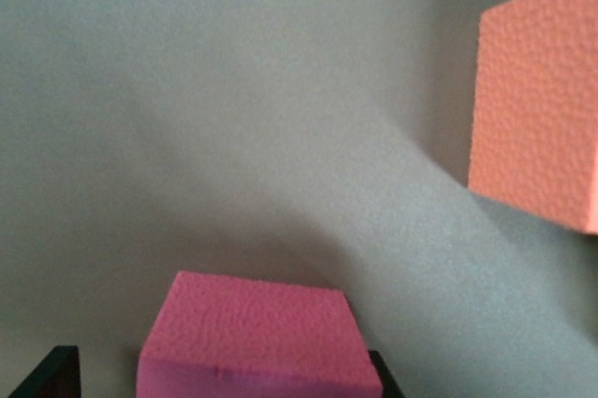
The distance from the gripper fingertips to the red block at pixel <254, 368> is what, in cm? 5.7 centimeters.
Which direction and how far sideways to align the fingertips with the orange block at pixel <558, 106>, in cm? Right: 8.6 centimeters.
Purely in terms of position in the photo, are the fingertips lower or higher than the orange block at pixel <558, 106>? Lower.
